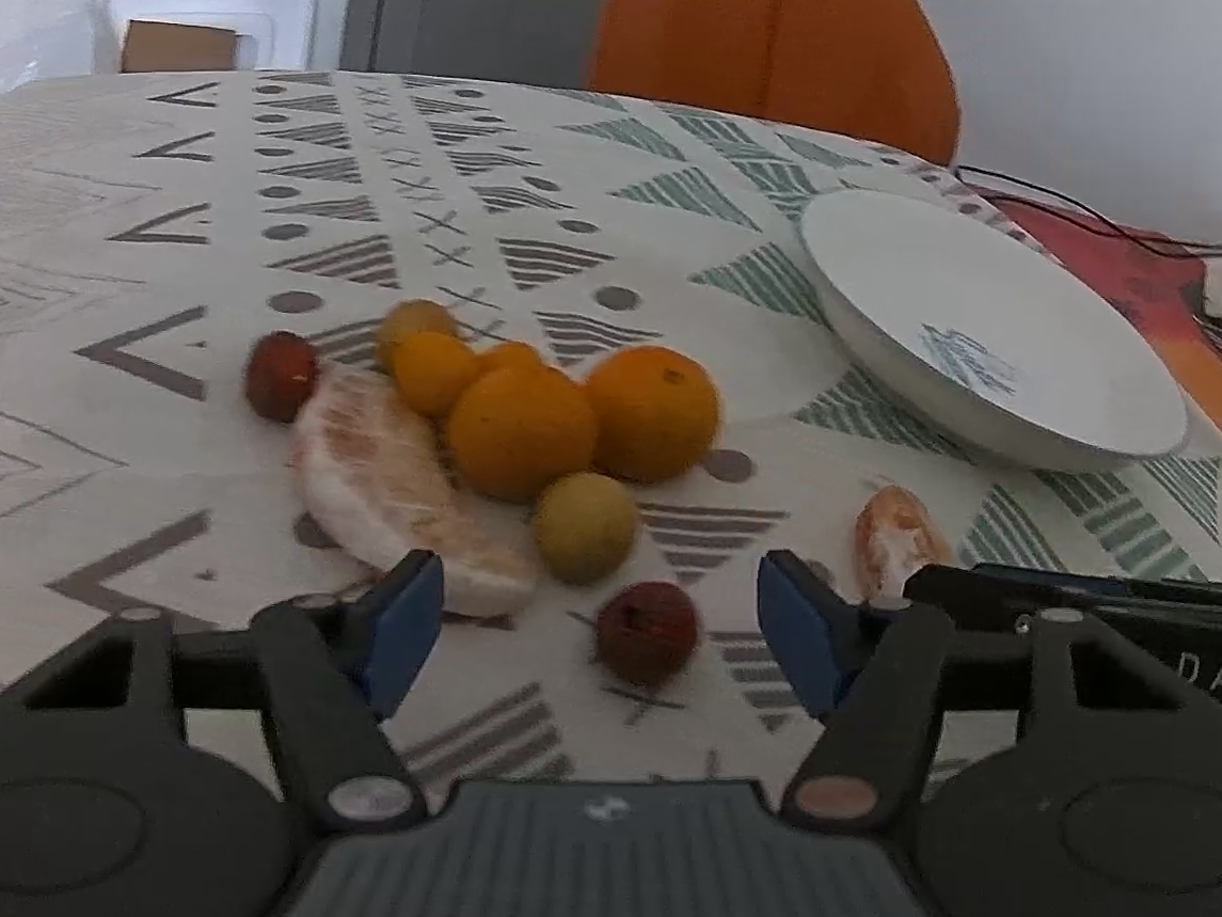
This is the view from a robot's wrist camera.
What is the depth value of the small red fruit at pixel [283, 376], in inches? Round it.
8
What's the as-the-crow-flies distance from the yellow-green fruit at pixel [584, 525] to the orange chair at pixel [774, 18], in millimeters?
796
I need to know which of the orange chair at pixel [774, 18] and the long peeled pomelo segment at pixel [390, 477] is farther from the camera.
orange chair
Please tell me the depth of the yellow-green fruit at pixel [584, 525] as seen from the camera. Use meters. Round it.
0.19
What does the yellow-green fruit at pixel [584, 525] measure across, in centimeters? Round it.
3
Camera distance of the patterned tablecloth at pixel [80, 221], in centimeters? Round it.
27
